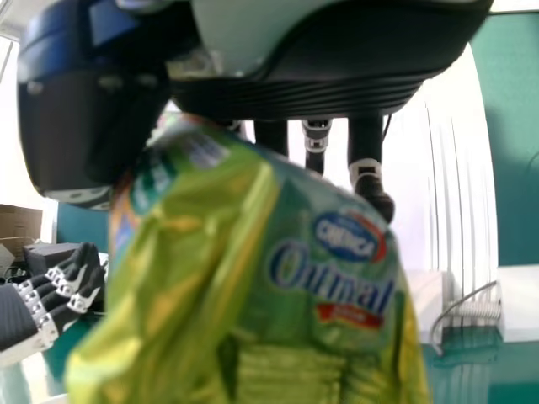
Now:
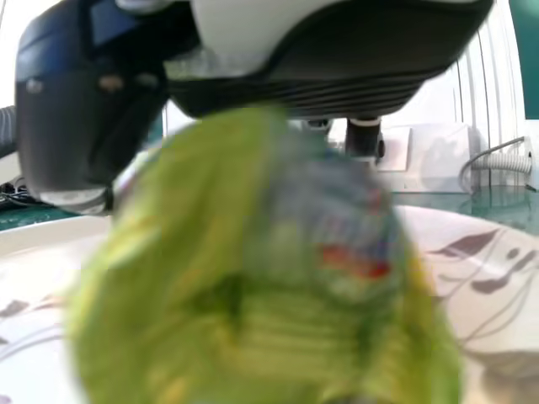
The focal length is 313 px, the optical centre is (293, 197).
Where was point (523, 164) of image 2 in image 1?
[493, 312]
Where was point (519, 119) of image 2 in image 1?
[492, 266]
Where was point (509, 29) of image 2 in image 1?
[489, 177]
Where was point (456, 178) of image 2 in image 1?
[427, 333]
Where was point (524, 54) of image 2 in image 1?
[501, 201]
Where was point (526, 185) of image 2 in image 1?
[496, 328]
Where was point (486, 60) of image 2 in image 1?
[464, 208]
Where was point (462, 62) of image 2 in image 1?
[441, 211]
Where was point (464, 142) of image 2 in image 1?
[438, 293]
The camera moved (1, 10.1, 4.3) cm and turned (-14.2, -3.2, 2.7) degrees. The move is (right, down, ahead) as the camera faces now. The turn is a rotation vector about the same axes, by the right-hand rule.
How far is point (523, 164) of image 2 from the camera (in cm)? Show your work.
Match in image 1: (493, 312)
Lens distortion: too large to triangulate
Depth ≈ 35.3 cm
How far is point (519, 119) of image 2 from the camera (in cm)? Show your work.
Match in image 1: (492, 266)
Lens distortion: too large to triangulate
Depth ≈ 38.9 cm
